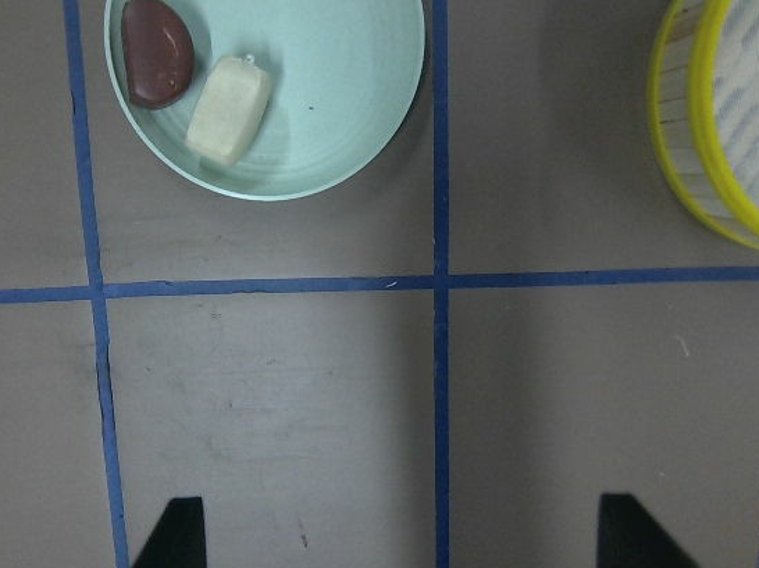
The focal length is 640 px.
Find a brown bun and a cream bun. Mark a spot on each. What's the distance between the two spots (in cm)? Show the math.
Brown bun: at (156, 50), depth ≈ 38.7 cm
Cream bun: at (231, 109), depth ≈ 39.6 cm
Offset across the image ≈ 5.4 cm
Depth offset = 39.6 - 38.7 = 0.9 cm
Total distance = √(offset across the image² + depth offset²) = √(5.4² + 0.9²) = 5.5 cm
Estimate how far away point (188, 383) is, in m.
0.46
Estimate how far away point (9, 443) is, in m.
0.47
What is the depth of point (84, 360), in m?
0.46
